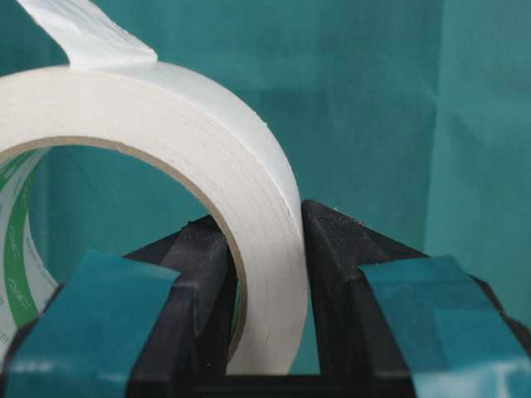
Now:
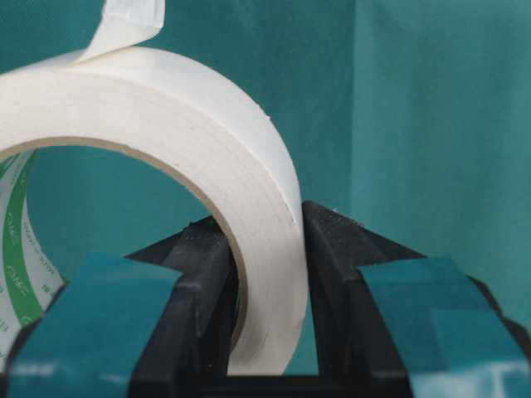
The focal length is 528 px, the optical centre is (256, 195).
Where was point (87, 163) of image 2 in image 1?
[154, 209]
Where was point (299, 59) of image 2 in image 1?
[351, 125]
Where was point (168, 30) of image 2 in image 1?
hidden
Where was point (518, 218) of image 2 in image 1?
out of view
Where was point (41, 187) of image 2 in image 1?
[110, 228]
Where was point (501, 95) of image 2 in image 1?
out of view
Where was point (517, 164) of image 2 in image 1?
out of view
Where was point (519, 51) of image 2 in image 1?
out of view
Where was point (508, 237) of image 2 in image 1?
out of view
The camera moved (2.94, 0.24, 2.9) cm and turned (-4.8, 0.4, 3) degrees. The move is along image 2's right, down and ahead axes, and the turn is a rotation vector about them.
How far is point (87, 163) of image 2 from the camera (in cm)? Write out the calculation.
Match in image 1: (154, 209)
Lens distortion: small
Without the rotation = (154, 209) rotated by (4.8, -0.4, -3) degrees = (150, 170)
Disparity in x = 150 − 87 = 63 px
Pixels from centre = 150 − 256 = -106 px
Depth = (focal length × move right − pixels from centre × move ahead) / disparity = (528 × 2.94 − (-106) × 2.9) / 63 = (1552.32 − (-307.4)) / 63 = 1859.72 / 63 = 29.5 cm
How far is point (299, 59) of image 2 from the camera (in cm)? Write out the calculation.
Match in image 1: (351, 125)
Lens distortion: small
Without the rotation = (351, 125) rotated by (4.8, -0.4, -3) degrees = (344, 75)
Disparity in x = 344 − 299 = 45 px
Pixels from centre = 344 − 256 = 88 px
Depth = (focal length × move right − pixels from centre × move ahead) / disparity = (528 × 2.94 − 88 × 2.9) / 45 = (1552.32 − 255.2) / 45 = 1297.12 / 45 = 28.8 cm
